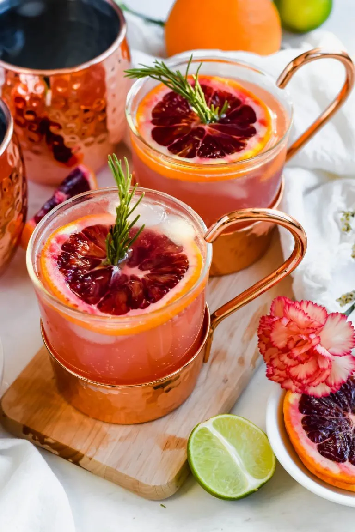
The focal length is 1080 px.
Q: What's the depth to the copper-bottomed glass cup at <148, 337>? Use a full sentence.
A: The z-distance from the camera to the copper-bottomed glass cup at <148, 337> is 0.480 m.
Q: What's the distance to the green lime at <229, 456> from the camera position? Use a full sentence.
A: The estimated depth of the green lime at <229, 456> from the camera is 0.501 m.
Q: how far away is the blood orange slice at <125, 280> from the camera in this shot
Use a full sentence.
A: The distance from the camera to the blood orange slice at <125, 280> is 0.487 m.
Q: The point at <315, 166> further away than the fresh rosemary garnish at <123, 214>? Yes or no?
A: Yes.
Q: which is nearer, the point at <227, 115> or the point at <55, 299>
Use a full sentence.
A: Of the point at <55, 299> and the point at <227, 115>, the one nearer the lens is the point at <55, 299>.
